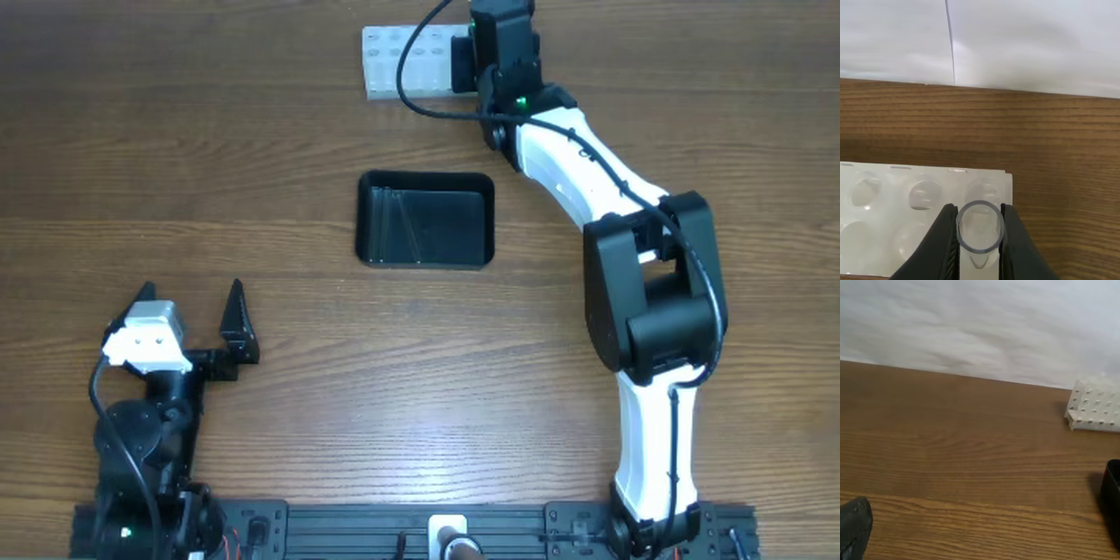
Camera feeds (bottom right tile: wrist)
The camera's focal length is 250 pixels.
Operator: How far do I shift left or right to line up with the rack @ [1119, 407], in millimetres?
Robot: Maybe 211 mm to the right.
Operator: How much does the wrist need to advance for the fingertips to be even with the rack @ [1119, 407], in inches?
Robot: Looks like 15 in.
